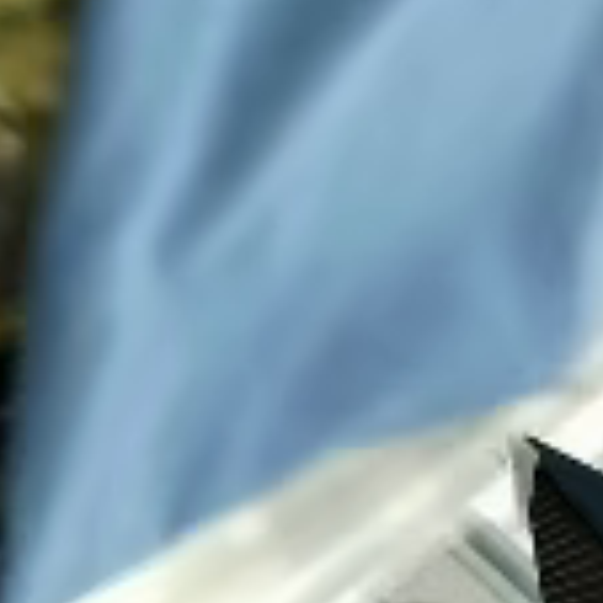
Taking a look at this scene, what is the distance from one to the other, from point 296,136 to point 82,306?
60mm

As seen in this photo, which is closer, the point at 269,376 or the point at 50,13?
the point at 50,13

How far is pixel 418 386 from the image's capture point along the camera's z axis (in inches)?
15.34

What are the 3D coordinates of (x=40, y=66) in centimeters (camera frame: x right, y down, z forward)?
(-4.3, -3.8, 20.7)

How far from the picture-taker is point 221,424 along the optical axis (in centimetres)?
33.0

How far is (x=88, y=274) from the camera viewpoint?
0.798 ft

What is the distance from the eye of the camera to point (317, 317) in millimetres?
331

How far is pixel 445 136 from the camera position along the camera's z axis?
0.327 m

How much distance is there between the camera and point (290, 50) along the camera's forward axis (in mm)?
254

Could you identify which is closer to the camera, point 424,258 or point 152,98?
point 152,98

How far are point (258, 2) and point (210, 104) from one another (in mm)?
21

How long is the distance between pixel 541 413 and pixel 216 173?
23.3 cm

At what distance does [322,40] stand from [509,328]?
0.159m

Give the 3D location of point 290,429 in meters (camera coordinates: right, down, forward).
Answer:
(-0.003, 0.036, 0.356)

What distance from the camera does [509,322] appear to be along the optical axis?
39.1 cm

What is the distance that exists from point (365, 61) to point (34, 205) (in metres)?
0.085

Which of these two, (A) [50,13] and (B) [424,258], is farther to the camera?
(B) [424,258]

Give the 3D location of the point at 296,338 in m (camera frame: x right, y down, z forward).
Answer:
(-0.001, 0.010, 0.330)

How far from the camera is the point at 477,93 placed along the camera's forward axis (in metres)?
0.325

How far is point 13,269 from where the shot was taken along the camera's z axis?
234 mm

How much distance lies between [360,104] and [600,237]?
0.142 meters
